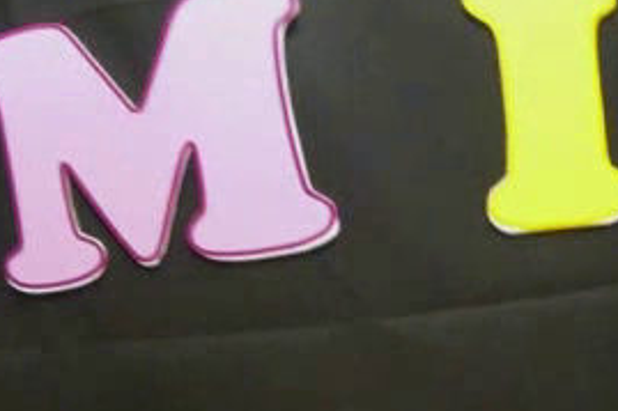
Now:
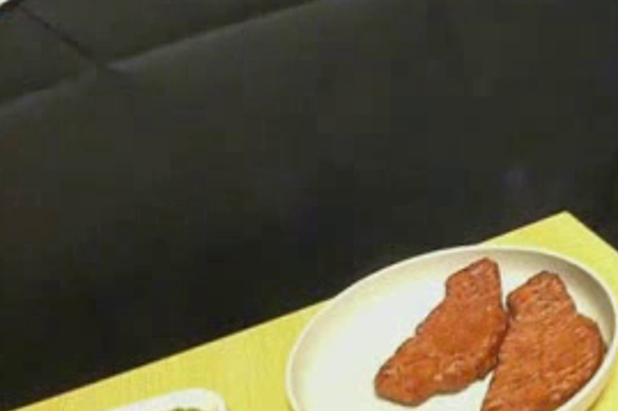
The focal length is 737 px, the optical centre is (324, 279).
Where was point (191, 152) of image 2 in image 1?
[427, 397]
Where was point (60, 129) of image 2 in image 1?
[328, 358]
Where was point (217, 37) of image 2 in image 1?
[471, 310]
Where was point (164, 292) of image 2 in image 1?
out of view
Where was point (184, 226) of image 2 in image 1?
out of view
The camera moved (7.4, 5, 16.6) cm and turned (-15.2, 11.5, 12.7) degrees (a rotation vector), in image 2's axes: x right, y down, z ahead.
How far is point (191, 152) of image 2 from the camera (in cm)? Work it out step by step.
Match in image 1: (427, 397)
Lens distortion: too large to triangulate
Depth by eye ≈ 62.9 cm
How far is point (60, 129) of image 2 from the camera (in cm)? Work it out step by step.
Match in image 1: (328, 358)
Lens distortion: too large to triangulate
Depth by eye ≈ 59.0 cm
